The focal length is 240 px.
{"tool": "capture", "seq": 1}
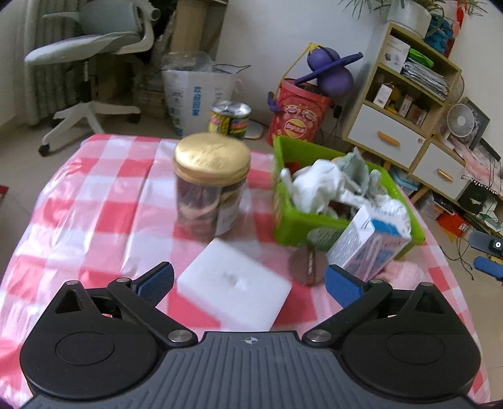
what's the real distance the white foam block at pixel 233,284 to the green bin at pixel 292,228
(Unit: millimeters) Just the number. 106
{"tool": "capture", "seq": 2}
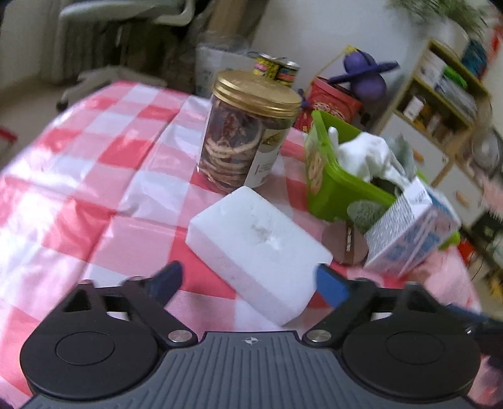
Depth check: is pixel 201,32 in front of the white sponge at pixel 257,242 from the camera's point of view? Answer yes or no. no
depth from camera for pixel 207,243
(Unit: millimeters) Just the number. 164
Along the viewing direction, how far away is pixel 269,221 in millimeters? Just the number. 178
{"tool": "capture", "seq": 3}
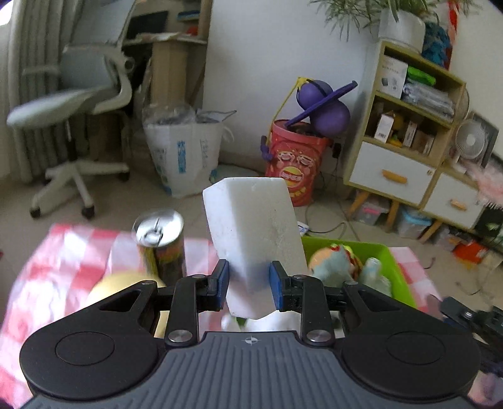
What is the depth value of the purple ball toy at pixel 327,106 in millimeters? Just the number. 810
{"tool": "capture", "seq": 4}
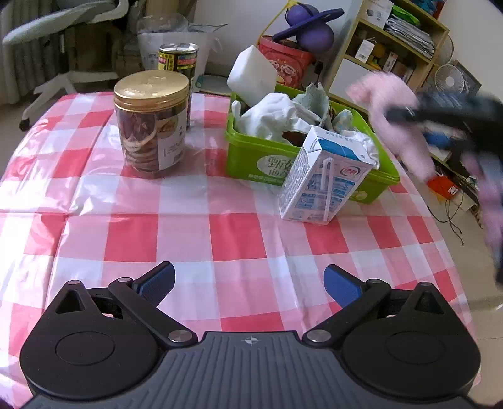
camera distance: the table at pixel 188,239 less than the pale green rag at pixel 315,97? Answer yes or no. yes
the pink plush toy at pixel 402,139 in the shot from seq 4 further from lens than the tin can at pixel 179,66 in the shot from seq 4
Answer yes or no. no
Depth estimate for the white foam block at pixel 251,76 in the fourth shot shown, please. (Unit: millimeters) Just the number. 288
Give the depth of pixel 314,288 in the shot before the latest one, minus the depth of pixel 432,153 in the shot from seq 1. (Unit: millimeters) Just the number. -769
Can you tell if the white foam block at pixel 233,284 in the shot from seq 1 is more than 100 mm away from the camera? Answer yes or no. yes
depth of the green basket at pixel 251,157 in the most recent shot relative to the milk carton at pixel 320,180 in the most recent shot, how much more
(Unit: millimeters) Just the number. 40
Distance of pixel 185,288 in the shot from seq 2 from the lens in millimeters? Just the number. 163
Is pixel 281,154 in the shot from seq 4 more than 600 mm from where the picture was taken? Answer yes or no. no
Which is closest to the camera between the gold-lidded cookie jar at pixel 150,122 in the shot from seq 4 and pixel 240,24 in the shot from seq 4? gold-lidded cookie jar at pixel 150,122 in the shot from seq 4
